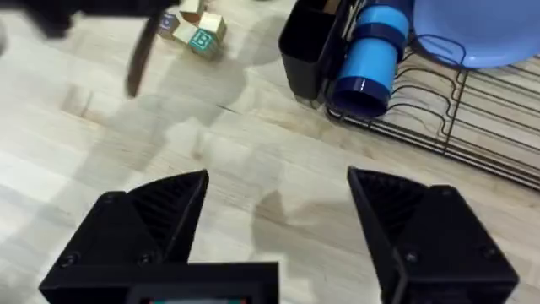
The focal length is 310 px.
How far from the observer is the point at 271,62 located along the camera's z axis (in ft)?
1.607

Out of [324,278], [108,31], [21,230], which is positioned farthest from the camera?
[108,31]

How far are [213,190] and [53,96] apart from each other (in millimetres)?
305

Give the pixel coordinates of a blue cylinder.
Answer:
(370, 62)

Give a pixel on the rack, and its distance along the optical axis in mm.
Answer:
[472,127], 453 mm

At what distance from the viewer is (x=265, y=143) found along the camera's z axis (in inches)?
18.27

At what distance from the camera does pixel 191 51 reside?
0.500 meters

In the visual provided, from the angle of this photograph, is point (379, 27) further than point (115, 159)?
No

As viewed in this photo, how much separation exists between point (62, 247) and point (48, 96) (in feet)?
0.782

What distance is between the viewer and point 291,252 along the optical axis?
43.1 cm

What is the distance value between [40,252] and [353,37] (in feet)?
1.772

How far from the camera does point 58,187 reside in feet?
1.529

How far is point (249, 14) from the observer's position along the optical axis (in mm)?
509

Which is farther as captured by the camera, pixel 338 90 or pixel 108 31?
pixel 108 31

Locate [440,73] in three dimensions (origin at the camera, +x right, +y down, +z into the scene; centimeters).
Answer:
(25.5, -11.3, 47.1)

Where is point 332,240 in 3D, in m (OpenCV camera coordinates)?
(0.081, 0.130, 0.432)

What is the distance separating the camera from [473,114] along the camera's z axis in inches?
17.98

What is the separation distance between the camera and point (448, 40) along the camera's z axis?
0.435 meters

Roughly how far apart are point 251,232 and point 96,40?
1.332 ft
